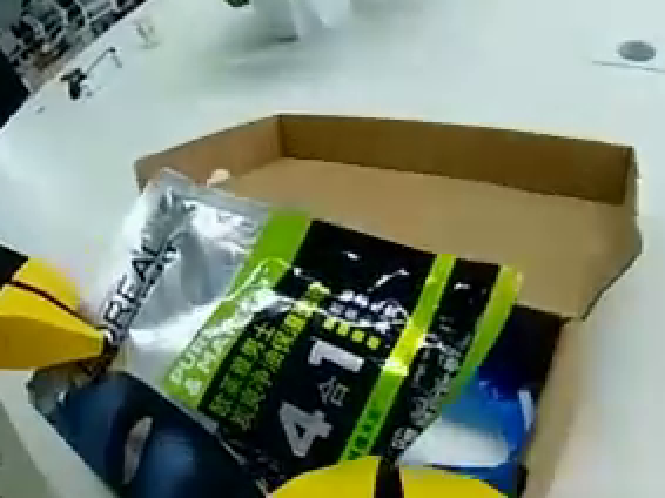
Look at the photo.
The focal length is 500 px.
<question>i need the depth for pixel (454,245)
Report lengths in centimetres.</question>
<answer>24.6</answer>
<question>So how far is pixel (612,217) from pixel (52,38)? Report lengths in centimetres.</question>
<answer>676.0</answer>
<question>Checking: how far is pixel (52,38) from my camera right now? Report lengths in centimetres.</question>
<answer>519.5</answer>
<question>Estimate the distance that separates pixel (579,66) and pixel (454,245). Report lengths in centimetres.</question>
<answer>29.5</answer>
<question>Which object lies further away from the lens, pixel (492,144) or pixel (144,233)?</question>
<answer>pixel (492,144)</answer>
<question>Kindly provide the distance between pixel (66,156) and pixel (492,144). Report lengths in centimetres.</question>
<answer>75.9</answer>
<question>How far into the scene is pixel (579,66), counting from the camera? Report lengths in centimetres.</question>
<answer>41.0</answer>
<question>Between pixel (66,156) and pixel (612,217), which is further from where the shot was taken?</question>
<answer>pixel (66,156)</answer>
